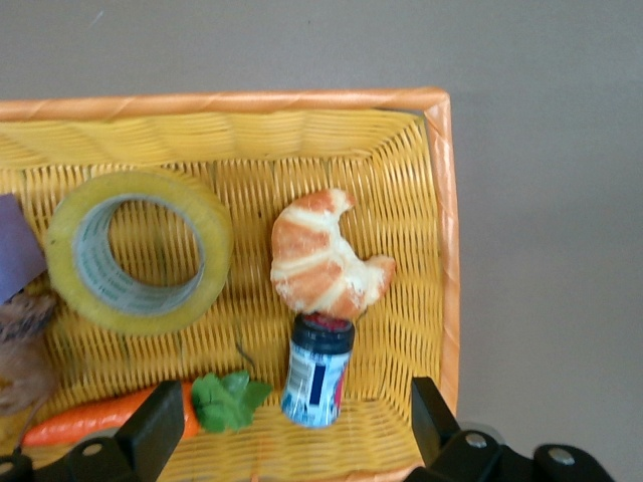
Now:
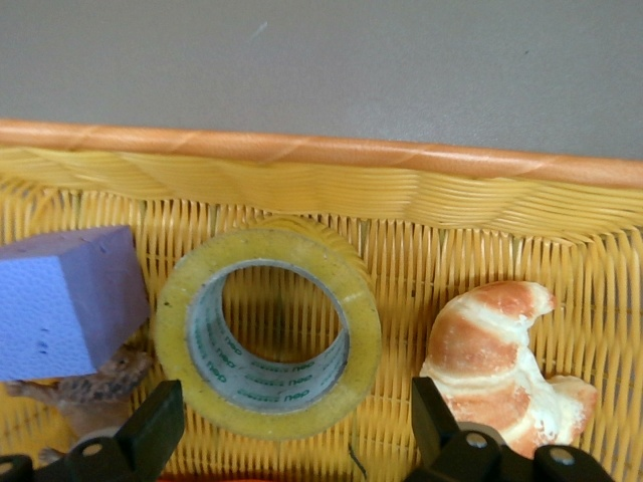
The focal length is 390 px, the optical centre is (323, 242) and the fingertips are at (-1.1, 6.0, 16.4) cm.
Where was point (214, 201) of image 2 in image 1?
[86, 162]
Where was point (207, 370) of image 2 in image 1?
[99, 291]
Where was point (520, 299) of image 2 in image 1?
[323, 199]
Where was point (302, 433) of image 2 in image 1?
[182, 323]
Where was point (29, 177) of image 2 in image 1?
out of view
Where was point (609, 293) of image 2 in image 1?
[389, 190]
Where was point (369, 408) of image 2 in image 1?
[244, 310]
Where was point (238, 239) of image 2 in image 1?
[101, 182]
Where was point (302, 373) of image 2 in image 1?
[182, 288]
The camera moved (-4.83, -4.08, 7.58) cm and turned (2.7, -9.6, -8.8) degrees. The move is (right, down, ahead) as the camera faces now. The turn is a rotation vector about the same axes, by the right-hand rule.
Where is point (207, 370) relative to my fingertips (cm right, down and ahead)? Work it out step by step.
In image 1: (99, 291)
Lens distortion: small
Without the rotation = (99, 291) rotated by (-2.7, 9.6, 8.8) degrees = (172, 278)
Disparity in y = 278 - 370 = -92 px
Pixels from centre = 278 - 242 = 36 px
Depth = (focal length * move down - pixels from centre * move ahead) / disparity = (390 * (-4.08) - 36 * 7.58) / (-92) = (-1591.2 - 272.88) / (-92) = -1864.08 / (-92) = 20.3 cm
Right of the camera = (x - centre x) * depth / focal length = (207 - 323) * 20.3 / 390 = -6.0 cm
Down from the camera = (y - centre y) * depth / focal length = (370 - 242) * 20.3 / 390 = 6.7 cm
From the fingertips = (right, down, depth) - fingertips = (-6.0, 6.7, 20.3) - (-1.1, 6.0, 16.4) = (-4.9, 0.7, 3.9) cm
Would the fingertips close on that exact spot? no
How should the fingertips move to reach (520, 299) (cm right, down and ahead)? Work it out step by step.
In image 1: (323, 199)
Lens distortion: small
Without the rotation = (323, 199) rotated by (-2.7, 9.6, 8.8) degrees = (394, 223)
Disparity in x = 394 - 520 = -126 px
Pixels from centre = 394 - 323 = 71 px
Depth = (focal length * move right - pixels from centre * move ahead) / disparity = (390 * (-4.83) - 71 * 7.58) / (-126) = (-1883.7 - 538.18) / (-126) = -2421.88 / (-126) = 19.2 cm
Right of the camera = (x - centre x) * depth / focal length = (520 - 323) * 19.2 / 390 = 9.7 cm
Down from the camera = (y - centre y) * depth / focal length = (299 - 242) * 19.2 / 390 = 2.8 cm
From the fingertips = (right, down, depth) - fingertips = (9.7, 2.8, 19.2) - (-1.1, 6.0, 16.4) = (10.8, -3.2, 2.8) cm
Would the fingertips close on that exact spot? no
